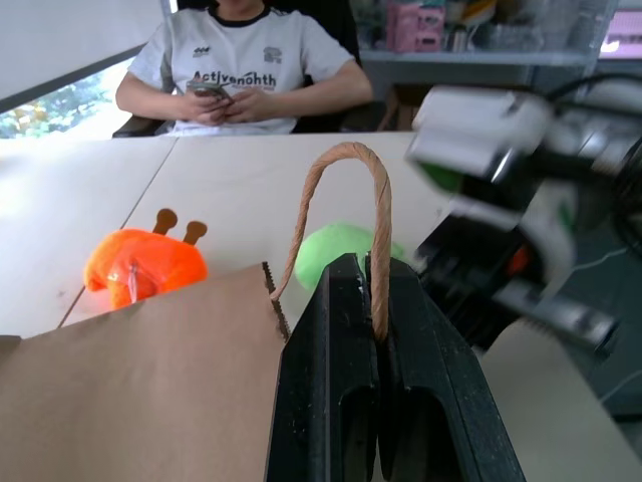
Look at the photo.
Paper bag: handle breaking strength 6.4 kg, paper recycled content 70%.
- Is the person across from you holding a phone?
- yes
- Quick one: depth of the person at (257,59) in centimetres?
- 100 centimeters.
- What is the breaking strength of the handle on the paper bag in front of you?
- 6.4 kg
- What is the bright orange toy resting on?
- the white table
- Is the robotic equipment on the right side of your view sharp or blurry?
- blurry
